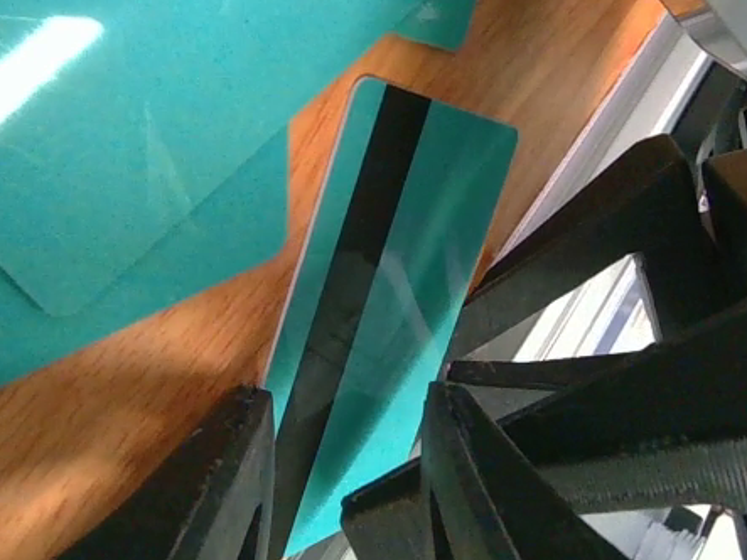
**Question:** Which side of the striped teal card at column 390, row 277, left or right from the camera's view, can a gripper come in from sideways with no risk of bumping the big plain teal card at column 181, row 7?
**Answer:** right

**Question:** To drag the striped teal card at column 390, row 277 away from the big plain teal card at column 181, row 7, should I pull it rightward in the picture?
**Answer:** yes

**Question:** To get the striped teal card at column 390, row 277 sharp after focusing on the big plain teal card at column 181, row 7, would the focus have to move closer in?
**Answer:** no

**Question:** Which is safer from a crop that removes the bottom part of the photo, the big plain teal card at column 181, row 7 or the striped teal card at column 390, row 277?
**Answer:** the big plain teal card

